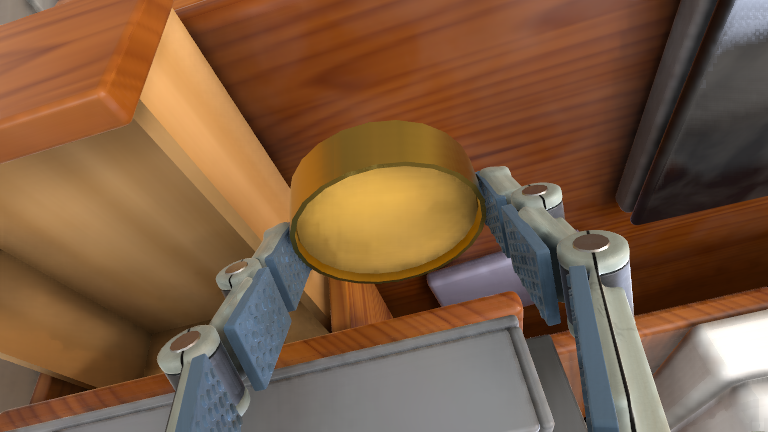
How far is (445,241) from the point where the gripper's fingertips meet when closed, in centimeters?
3.5

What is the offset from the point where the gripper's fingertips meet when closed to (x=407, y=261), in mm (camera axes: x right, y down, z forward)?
(9, 12, 32)

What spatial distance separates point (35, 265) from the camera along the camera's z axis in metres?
0.348

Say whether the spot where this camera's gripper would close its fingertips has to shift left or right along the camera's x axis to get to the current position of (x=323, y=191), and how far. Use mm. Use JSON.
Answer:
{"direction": "left", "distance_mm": 24}

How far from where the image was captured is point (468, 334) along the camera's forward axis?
170mm

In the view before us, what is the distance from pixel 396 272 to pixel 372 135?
0.079m

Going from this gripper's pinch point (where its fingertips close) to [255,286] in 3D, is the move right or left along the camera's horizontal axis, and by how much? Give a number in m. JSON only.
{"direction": "left", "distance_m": 0.043}

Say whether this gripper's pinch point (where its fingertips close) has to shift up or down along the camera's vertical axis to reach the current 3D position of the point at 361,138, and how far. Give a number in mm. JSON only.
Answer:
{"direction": "up", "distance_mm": 37}

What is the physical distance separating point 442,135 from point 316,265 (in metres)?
0.078

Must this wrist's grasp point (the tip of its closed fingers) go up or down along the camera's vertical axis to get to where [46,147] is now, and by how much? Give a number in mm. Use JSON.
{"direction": "up", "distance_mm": 35}

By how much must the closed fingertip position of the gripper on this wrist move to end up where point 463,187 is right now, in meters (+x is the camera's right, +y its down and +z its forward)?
(0.028, -0.021, -0.004)

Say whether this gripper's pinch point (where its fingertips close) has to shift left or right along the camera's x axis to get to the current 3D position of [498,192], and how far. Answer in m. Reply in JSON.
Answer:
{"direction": "right", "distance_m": 0.038}

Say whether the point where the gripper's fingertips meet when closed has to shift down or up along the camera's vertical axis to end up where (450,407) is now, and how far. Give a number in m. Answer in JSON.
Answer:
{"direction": "down", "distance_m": 0.059}

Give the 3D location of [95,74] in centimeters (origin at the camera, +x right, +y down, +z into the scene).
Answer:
(-10.1, -4.9, 15.1)

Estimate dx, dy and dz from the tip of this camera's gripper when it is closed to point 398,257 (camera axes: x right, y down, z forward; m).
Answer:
(0.004, 0.009, 0.029)

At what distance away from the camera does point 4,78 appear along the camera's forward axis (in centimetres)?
16.9

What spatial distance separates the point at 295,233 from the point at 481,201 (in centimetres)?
7.4

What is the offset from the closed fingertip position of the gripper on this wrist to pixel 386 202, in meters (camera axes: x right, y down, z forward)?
(-0.001, -0.015, -0.003)

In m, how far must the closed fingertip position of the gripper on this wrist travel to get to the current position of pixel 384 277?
0.042

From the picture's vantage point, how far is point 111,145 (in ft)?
0.879
